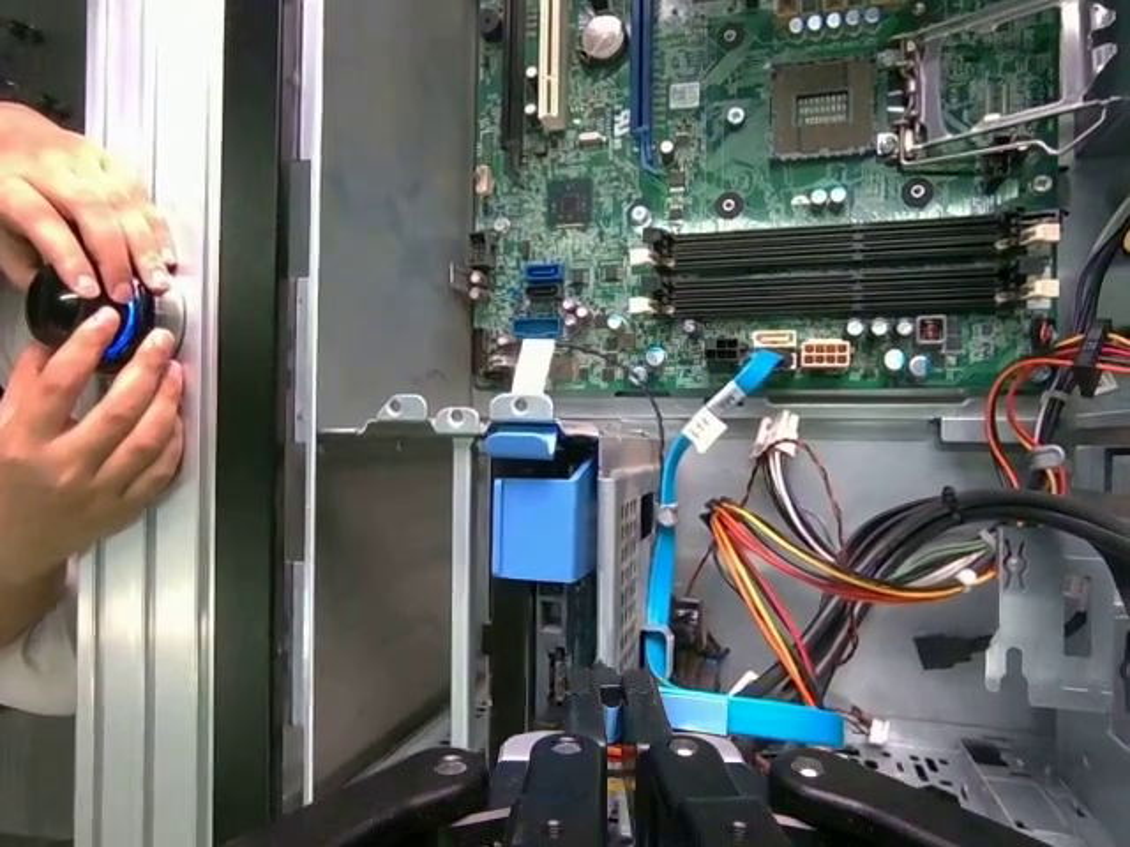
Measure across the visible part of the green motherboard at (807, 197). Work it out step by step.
True size ≈ 24.5 cm
Edges: (475, 197), (1058, 197)
Size in the image = 1058 − 475 = 583 px
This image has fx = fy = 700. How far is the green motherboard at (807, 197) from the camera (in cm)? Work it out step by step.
Depth = focal length × true size / size in the image = 700 × 24.5 / 583 = 29.4 cm
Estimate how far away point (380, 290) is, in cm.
26.7
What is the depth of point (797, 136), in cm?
29.3
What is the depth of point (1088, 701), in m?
0.226
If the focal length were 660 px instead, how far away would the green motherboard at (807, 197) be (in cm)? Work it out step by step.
Depth = focal length × true size / size in the image = 660 × 24.5 / 583 = 27.7 cm
